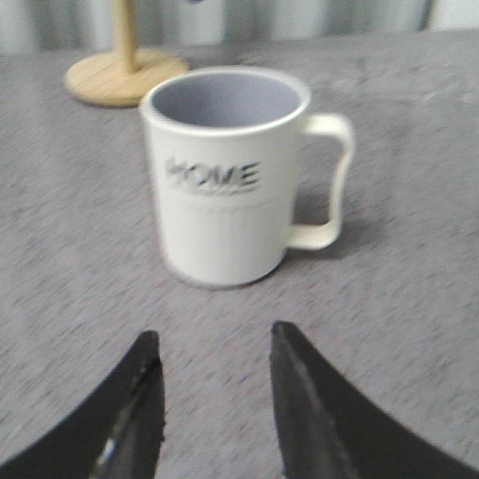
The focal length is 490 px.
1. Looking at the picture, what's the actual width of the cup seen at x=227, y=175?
The real-world width of the cup seen at x=227, y=175 is close to 0.104m.
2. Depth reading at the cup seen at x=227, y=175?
The cup seen at x=227, y=175 sits 0.231m from the camera.
